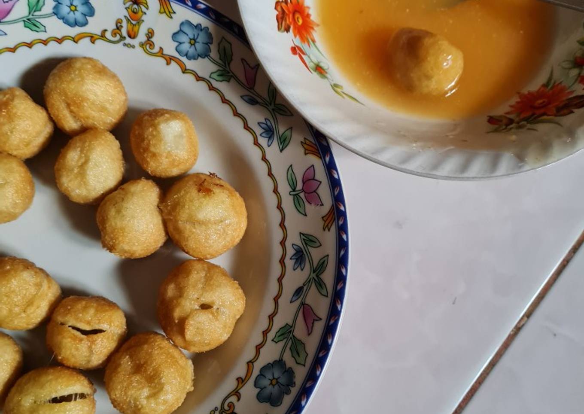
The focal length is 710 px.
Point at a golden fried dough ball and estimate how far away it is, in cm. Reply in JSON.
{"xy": [199, 305], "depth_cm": 28.3}
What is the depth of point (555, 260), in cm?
31.2
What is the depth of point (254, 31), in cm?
28.2
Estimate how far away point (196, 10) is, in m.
0.291
